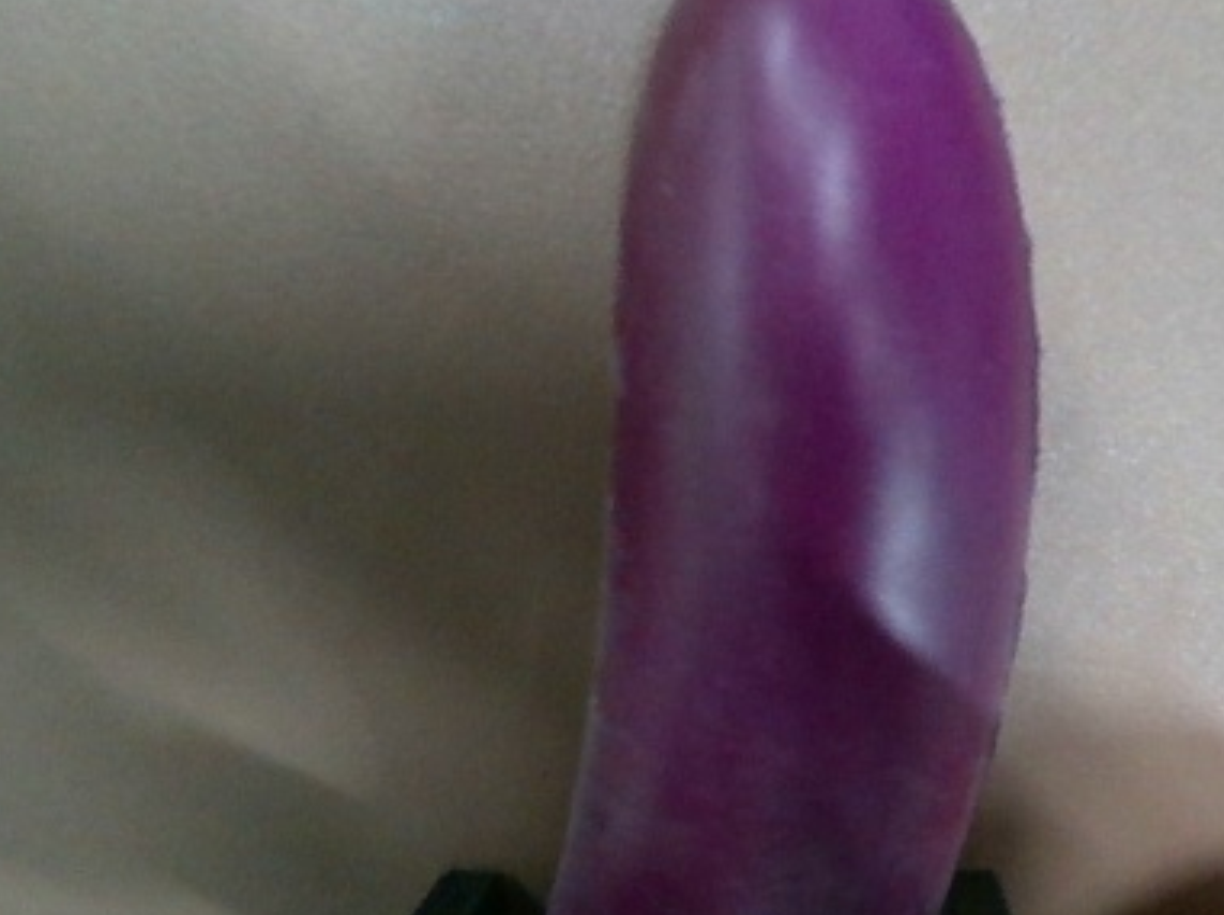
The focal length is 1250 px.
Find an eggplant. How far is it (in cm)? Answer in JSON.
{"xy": [827, 325], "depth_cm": 9.7}
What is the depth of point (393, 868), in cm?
14.9
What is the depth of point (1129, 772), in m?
0.170
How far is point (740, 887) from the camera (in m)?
0.110
